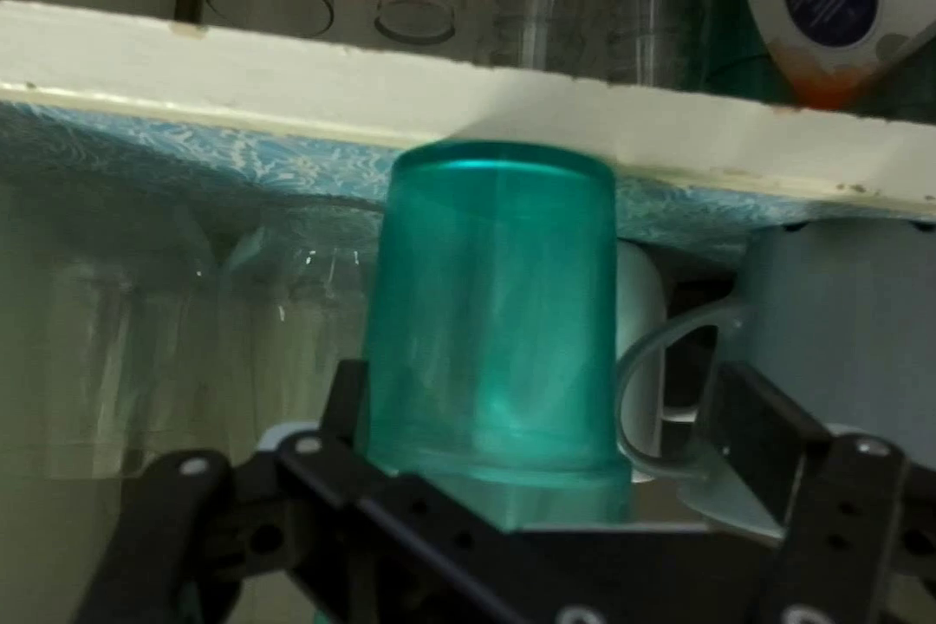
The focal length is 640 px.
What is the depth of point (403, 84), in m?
0.163
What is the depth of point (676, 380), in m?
0.297
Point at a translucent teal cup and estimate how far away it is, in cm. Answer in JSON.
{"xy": [491, 328], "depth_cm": 15.5}
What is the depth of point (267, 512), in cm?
11.2
